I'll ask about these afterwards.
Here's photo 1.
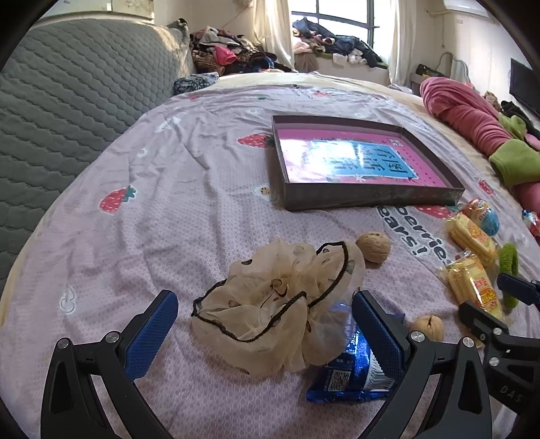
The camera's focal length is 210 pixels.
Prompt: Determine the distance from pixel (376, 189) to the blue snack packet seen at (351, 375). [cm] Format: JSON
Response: {"result_cm": 19.6}

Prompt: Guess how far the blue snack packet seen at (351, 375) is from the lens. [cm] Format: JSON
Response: {"result_cm": 9.7}

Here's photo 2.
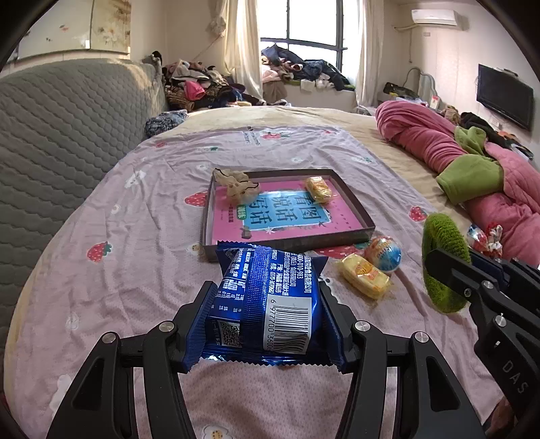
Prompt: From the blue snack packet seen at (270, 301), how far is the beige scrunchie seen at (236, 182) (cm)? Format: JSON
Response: {"result_cm": 33.9}

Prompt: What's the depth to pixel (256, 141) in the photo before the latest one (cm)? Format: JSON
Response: {"result_cm": 34.2}

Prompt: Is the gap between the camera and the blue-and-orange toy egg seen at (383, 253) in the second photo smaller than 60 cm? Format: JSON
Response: {"result": true}

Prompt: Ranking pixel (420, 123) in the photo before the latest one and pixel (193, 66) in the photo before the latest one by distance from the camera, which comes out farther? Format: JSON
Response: {"result": "pixel (193, 66) in the photo before the latest one"}

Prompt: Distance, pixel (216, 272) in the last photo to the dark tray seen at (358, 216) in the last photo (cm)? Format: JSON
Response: {"result_cm": 29.2}

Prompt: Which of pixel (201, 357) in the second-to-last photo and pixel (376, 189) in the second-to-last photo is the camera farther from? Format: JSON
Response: {"result": "pixel (376, 189) in the second-to-last photo"}

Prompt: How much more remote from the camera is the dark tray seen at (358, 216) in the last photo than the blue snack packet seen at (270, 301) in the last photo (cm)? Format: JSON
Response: {"result_cm": 30.1}

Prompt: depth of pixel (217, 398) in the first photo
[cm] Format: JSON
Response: {"result_cm": 9.9}

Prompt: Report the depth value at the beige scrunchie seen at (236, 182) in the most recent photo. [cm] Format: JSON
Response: {"result_cm": 40.2}

